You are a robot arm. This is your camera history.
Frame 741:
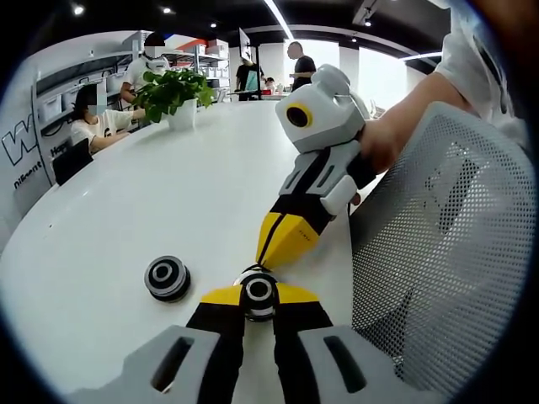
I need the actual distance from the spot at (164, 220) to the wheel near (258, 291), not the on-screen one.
about 16.2 centimeters
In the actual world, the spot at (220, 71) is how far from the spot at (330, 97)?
about 447.8 centimeters
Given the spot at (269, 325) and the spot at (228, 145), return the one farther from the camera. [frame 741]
the spot at (228, 145)
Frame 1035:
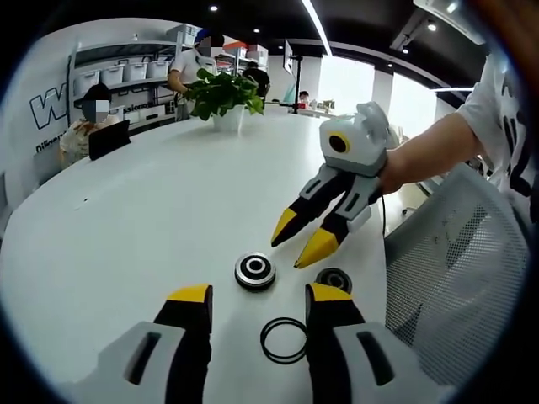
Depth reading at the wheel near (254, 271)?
about 16.9 centimeters
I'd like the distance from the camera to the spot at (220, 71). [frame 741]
about 322.3 centimeters
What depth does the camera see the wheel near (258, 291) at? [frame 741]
about 12.7 centimeters
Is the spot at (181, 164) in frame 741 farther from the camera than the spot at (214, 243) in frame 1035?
yes
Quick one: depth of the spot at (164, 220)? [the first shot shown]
about 21.0 centimeters
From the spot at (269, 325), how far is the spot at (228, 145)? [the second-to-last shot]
about 41.0 centimeters
